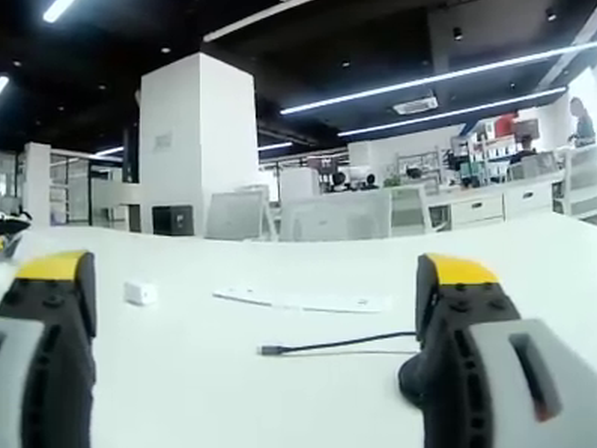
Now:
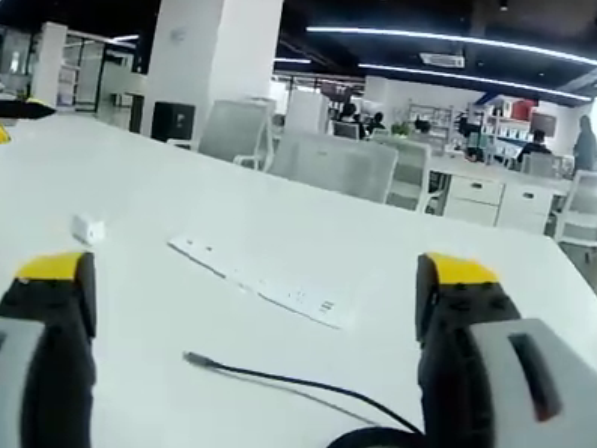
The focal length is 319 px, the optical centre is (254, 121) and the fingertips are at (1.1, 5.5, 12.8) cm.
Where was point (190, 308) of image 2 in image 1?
[249, 326]
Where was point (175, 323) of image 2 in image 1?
[238, 338]
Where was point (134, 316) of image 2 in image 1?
[204, 339]
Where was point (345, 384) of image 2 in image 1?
[398, 331]
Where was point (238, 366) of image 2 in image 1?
[305, 345]
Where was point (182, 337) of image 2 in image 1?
[247, 344]
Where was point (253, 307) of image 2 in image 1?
[300, 317]
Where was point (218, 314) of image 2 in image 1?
[274, 325]
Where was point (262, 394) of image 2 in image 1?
[326, 362]
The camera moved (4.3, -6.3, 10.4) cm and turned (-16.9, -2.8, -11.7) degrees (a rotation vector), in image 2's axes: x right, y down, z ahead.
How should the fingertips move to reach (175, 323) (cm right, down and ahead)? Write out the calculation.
Same point in image 1: (238, 338)
Lens distortion: large, but it mostly cancels out here
With the camera's turn undone = (238, 338) rotated by (16.9, 2.8, 11.7) degrees = (226, 216)
Disparity in y = 216 - 323 = -107 px
Pixels from centre = 216 - 121 = 95 px
Depth = (focal length * move down - pixels from centre * move ahead) / disparity = (319 * (-6.3) - 95 * 10.4) / (-107) = (-2009.7 - 988) / (-107) = -2997.7 / (-107) = 28.0 cm
Right of the camera: about -8.4 cm
Down from the camera: about 21.5 cm
From the fingertips = (right, down, depth) - fingertips = (-8.4, 21.5, 28.0) - (1.1, 5.5, 12.8) = (-9.5, 16.0, 15.2) cm
Would the fingertips close on that exact spot? no
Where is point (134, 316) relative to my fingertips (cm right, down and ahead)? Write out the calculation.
Same point in image 1: (204, 339)
Lens distortion: large, but it mostly cancels out here
With the camera's turn undone = (204, 339) rotated by (16.9, 2.8, 11.7) degrees = (197, 210)
Disparity in y = 210 - 316 = -106 px
Pixels from centre = 210 - 121 = 89 px
Depth = (focal length * move down - pixels from centre * move ahead) / disparity = (319 * (-6.3) - 89 * 10.4) / (-106) = (-2009.7 - 925.6) / (-106) = -2935.3 / (-106) = 27.7 cm
Right of the camera: about -12.8 cm
Down from the camera: about 21.0 cm
From the fingertips = (right, down, depth) - fingertips = (-12.8, 21.0, 27.7) - (1.1, 5.5, 12.8) = (-13.9, 15.5, 14.9) cm
Would the fingertips close on that exact spot? no
